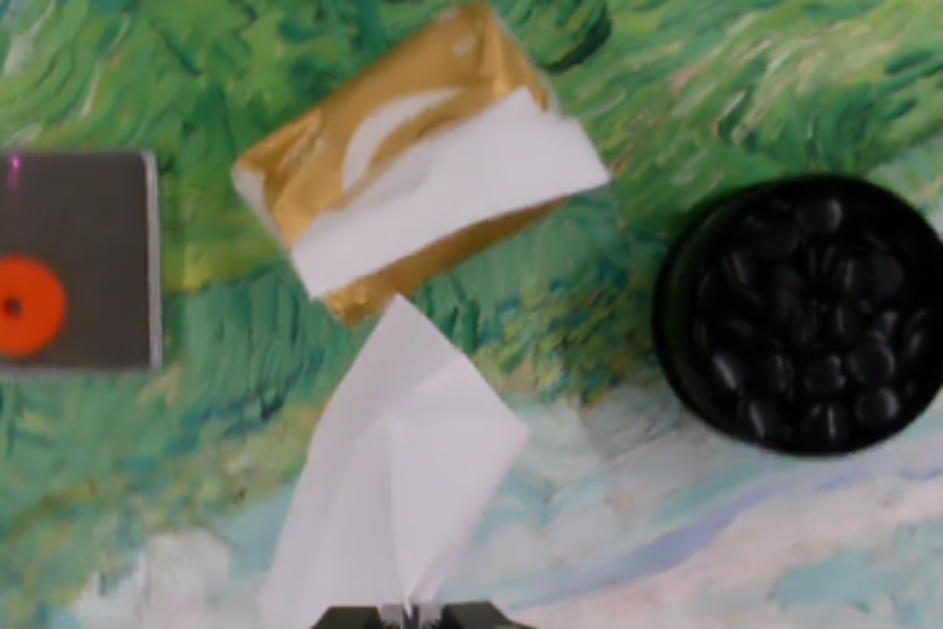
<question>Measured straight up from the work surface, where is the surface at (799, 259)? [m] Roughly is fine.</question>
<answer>Its height is 0.04 metres.</answer>
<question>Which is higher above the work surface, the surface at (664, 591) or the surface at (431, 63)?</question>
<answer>It's the surface at (431, 63).</answer>
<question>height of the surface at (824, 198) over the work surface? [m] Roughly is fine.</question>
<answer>It's 0.04 metres up.</answer>
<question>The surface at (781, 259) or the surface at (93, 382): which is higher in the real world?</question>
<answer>The surface at (781, 259) is higher.</answer>
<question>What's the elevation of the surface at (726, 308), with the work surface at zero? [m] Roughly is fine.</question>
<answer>It's 0.04 metres up.</answer>
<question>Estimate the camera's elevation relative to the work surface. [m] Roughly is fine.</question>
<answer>The camera is at 0.53 metres.</answer>
